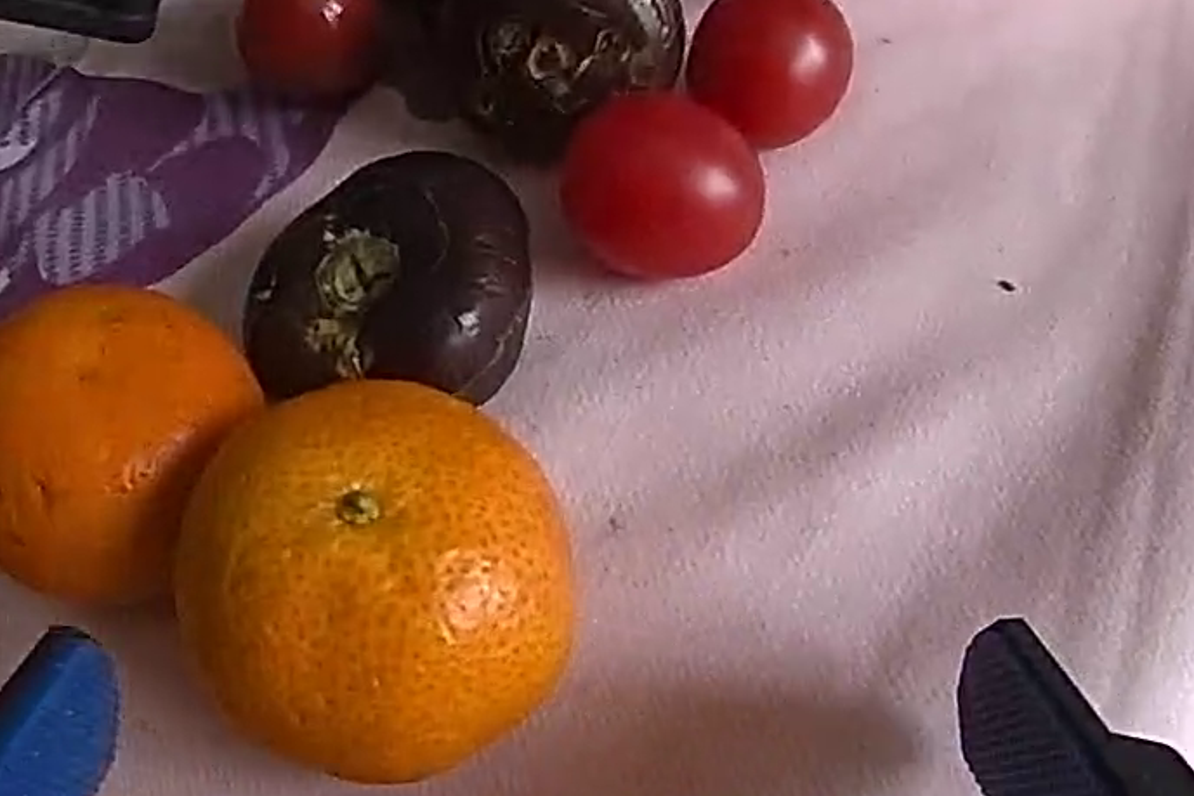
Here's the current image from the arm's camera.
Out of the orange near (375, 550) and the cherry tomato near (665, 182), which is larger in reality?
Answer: the orange
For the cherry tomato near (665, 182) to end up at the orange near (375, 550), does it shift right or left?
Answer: left
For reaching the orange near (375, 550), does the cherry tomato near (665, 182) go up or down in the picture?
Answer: down
